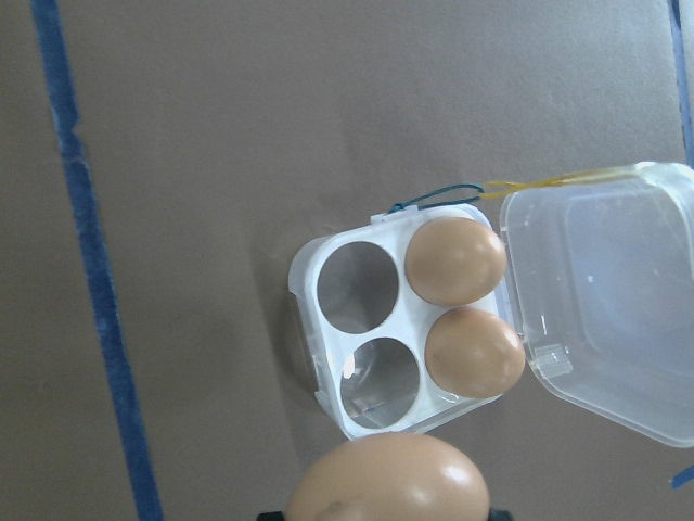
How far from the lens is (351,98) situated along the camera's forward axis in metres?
0.264

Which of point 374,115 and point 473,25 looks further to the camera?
point 473,25

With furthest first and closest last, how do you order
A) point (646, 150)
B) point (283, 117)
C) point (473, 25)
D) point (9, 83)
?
point (646, 150), point (473, 25), point (283, 117), point (9, 83)

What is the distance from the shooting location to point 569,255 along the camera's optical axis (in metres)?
0.255

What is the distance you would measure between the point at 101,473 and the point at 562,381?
0.221 metres

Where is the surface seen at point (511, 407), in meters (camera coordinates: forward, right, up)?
(0.308, 0.100, -0.088)

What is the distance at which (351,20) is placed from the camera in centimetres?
26.3

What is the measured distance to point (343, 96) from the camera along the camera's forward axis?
10.31 inches

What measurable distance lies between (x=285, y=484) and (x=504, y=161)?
0.220 metres

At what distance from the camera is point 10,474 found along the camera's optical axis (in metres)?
0.206

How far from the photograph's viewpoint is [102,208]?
21.9cm

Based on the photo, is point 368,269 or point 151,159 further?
point 368,269

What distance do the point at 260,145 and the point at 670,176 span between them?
17.1 centimetres

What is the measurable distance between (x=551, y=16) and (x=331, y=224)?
0.659ft

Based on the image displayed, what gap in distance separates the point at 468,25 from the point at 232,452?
266 millimetres

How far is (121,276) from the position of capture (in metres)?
0.222

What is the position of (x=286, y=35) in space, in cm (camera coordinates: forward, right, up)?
(25.0, -3.0, 11.3)

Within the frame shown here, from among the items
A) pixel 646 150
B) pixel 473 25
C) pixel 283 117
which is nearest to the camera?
pixel 283 117

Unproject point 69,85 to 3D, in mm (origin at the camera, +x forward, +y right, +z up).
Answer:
(213, -117, 75)

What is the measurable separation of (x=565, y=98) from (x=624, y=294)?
0.490 ft

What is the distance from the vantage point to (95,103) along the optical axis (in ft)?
0.711

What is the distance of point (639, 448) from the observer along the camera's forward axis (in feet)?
1.162

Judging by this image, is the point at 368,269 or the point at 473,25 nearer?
the point at 368,269
